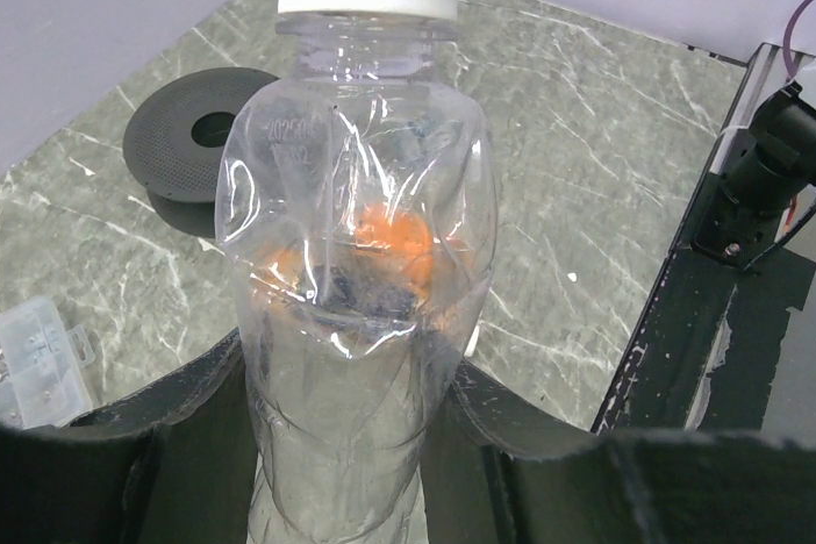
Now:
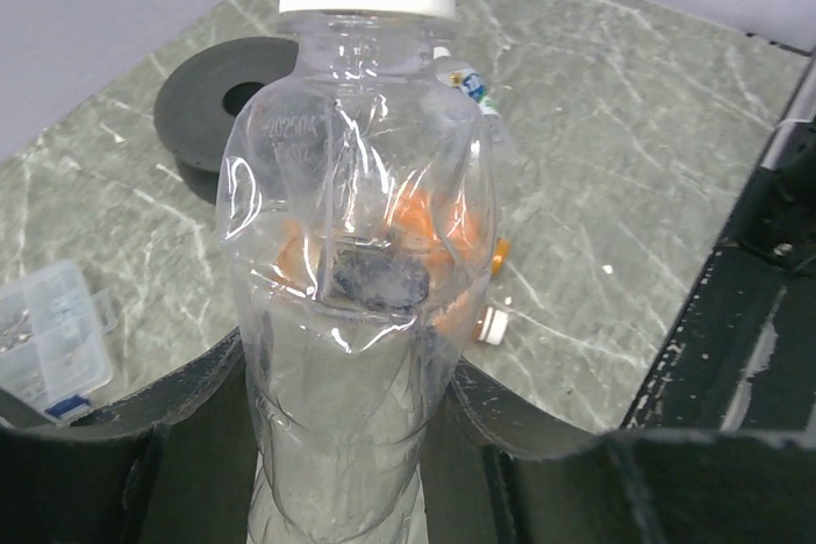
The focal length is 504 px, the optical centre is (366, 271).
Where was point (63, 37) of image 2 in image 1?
[28, 75]
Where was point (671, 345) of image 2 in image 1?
[635, 347]
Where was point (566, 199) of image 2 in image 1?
[529, 211]
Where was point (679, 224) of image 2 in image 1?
[636, 230]
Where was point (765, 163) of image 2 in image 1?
[712, 168]
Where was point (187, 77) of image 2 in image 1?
[155, 109]
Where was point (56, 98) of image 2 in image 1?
[23, 134]
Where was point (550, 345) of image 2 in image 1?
[521, 354]
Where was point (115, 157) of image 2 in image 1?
[86, 191]
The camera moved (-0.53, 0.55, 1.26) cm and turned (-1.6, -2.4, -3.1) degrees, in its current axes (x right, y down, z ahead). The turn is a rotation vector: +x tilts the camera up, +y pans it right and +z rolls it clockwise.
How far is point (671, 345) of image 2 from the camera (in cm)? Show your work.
Match in image 1: (635, 347)
Lens distortion: small
Without the rotation = (635, 347) rotated by (1.6, 2.4, 3.1) degrees = (657, 350)
Parallax in x = 657 - 671 = -14 px
Pixels from centre = 657 - 366 = 291 px
Depth = (focal length · move right - pixels from centre · move ahead) / parallax = (504 · (-0.53) - 291 · 1.26) / (-14) = (-267.12 - 366.66) / (-14) = -633.78 / (-14) = 45.3 cm
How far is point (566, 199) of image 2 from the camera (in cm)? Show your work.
Match in image 1: (529, 211)
Lens distortion: small
Without the rotation = (529, 211) rotated by (1.6, 2.4, 3.1) degrees = (557, 205)
Parallax in x = 557 - 566 = -9 px, too small to triangulate
Depth by eye ≈ 53.2 cm
